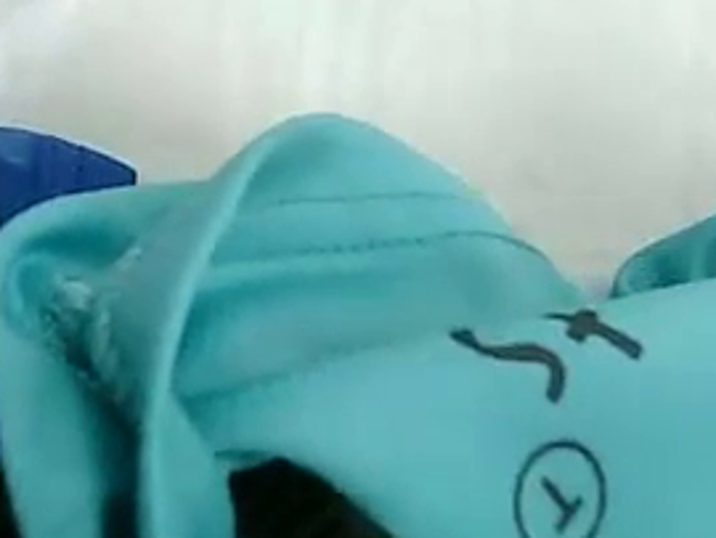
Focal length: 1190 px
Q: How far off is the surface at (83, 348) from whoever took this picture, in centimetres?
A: Roughly 12.2 centimeters
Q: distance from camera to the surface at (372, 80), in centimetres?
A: Roughly 25.8 centimeters
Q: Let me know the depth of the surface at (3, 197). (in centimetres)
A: Roughly 23.1 centimeters
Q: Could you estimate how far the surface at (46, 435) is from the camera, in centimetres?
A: Roughly 11.4 centimeters
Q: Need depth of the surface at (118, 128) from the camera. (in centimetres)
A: Roughly 26.1 centimeters
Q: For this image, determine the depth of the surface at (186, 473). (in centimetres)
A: Roughly 11.4 centimeters
